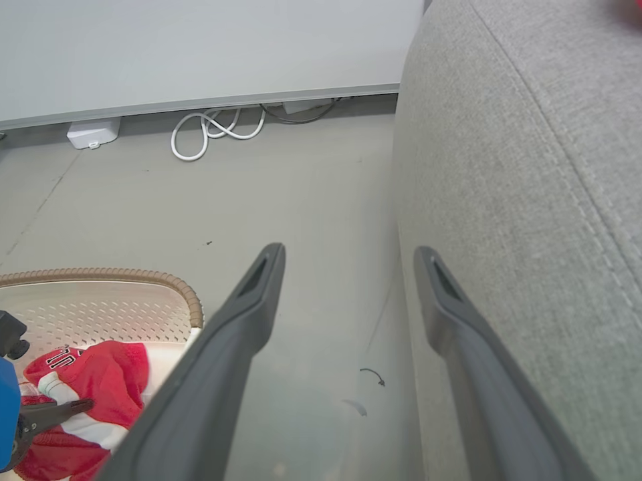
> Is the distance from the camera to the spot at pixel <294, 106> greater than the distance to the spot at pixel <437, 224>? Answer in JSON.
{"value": true}
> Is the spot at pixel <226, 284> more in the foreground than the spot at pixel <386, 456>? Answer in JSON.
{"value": false}
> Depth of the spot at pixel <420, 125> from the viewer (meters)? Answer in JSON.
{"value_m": 0.245}
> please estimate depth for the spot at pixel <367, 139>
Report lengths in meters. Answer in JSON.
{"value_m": 0.649}
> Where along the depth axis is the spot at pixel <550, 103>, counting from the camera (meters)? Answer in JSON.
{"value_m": 0.132}
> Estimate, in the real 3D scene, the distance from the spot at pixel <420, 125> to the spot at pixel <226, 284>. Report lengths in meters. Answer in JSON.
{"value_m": 0.359}
